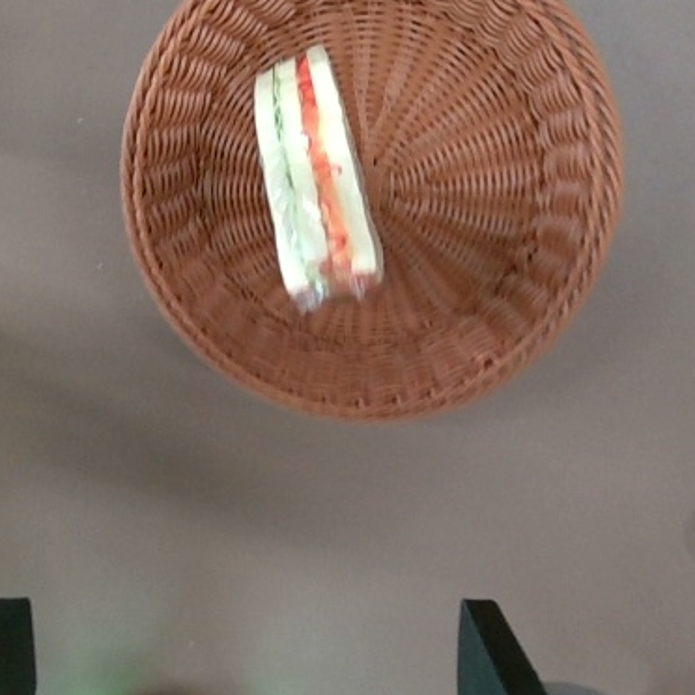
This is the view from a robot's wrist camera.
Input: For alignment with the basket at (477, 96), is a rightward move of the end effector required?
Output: yes
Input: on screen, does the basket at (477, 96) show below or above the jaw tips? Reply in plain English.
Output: In the 2D image, the basket at (477, 96) is above the jaw tips.
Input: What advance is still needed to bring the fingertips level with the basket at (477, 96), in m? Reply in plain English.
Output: The approach-axis offset between the TCP and the basket at (477, 96) is 0.302 m.
